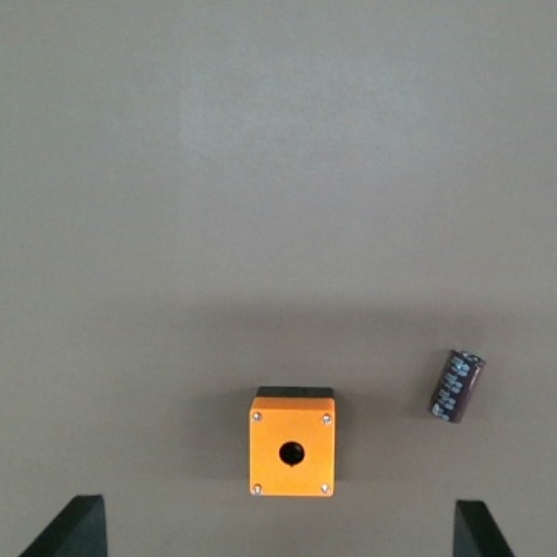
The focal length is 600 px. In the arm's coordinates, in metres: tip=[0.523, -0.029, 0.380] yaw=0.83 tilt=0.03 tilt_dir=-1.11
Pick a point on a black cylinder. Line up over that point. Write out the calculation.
Black cylinder: at (456, 384)
Where the gripper would land: (312, 305)
Offset right in the image ≈ 0.127 m
Offset up in the image ≈ -0.069 m
Image right, in the arm's axes = (cos(yaw), sin(yaw)) = (cos(0.83), sin(0.83)) = (0.675, 0.738)
Image up, in the arm's axes = (-sin(yaw), cos(yaw)) = (-0.738, 0.675)
Move = offset right × image right + offset up × image up = 0.127 × (0.675, 0.738) + (-0.069) × (-0.738, 0.675) = (0.137, 0.047) m
Target = tip + move = (0.523, -0.029) + (0.137, 0.047) = (0.660, 0.018) m
Distance to move = √(0.137² + 0.047²) = 0.145 m
Already lined up (within 0.02 m)? 0.145 ≥ 0.02, so no
